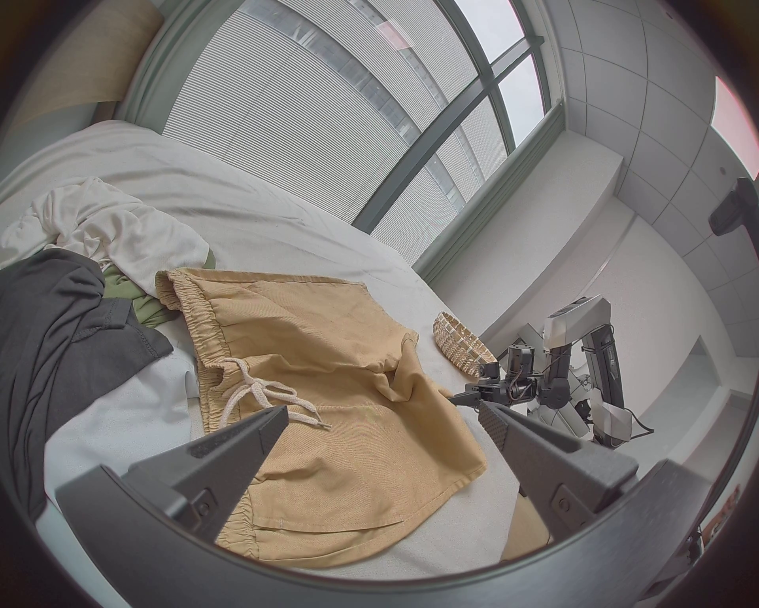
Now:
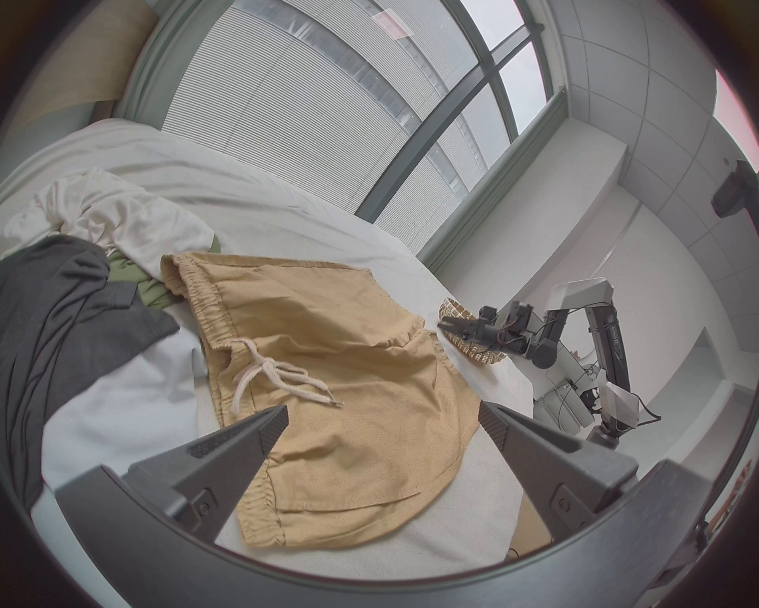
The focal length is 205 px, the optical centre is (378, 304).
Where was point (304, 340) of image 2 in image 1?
[295, 361]
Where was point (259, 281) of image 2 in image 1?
[253, 299]
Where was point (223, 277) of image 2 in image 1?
[217, 294]
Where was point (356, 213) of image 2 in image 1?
[353, 222]
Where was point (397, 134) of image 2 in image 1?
[397, 144]
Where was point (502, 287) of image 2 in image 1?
[498, 296]
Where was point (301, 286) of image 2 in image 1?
[294, 302]
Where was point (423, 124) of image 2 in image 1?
[423, 135]
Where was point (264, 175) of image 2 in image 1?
[263, 184]
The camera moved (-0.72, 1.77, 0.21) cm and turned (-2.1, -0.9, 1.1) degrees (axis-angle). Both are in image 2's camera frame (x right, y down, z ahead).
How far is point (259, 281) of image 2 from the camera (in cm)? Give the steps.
In image 1: (253, 299)
Lens distortion: too large to triangulate
Depth ≈ 21.2 cm
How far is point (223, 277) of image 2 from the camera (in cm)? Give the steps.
In image 1: (217, 294)
Lens distortion: too large to triangulate
Depth ≈ 18.5 cm
